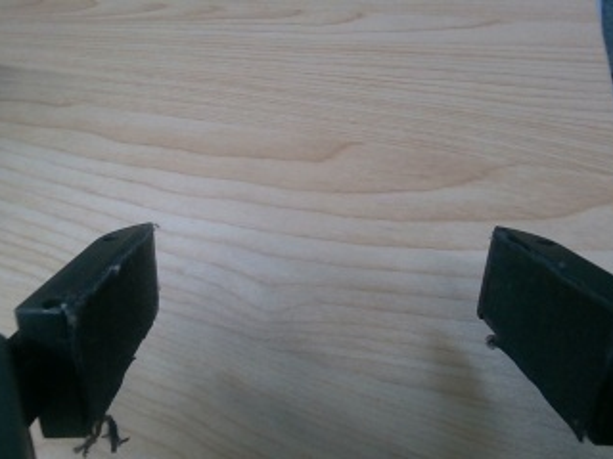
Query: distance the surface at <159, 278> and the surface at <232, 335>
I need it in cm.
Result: 3.2 centimeters.
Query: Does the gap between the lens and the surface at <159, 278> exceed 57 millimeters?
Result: Yes.
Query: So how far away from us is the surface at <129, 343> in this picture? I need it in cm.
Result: 8.0 centimeters.
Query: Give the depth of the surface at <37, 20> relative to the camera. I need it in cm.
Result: 24.4 centimeters.
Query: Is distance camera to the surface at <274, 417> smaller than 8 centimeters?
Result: No.
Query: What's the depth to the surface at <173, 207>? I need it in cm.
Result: 14.8 centimeters.
